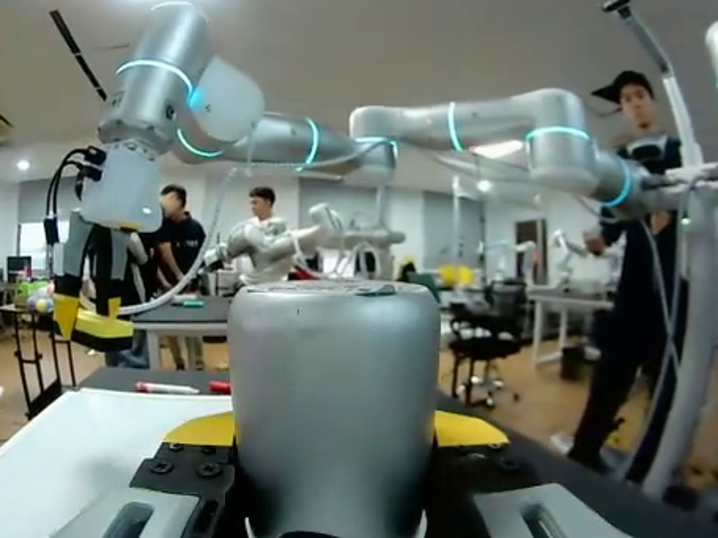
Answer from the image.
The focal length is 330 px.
Between point 509,400 and point 287,99, the object deeper in the scene is point 287,99.
The range from the camera to point 413,74 is two hundred fifty-three centimetres.
The camera sees point 400,55 at a depth of two hundred twenty-seven centimetres.
Between point 287,99 and point 400,55, the distance is one hundred twenty-seven centimetres.
